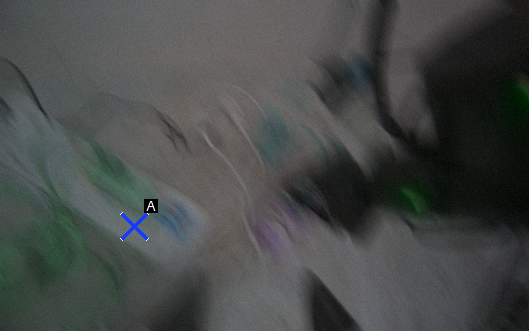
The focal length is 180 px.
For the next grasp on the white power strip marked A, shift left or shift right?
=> left
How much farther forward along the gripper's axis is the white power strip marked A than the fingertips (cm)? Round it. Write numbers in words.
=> eleven centimetres
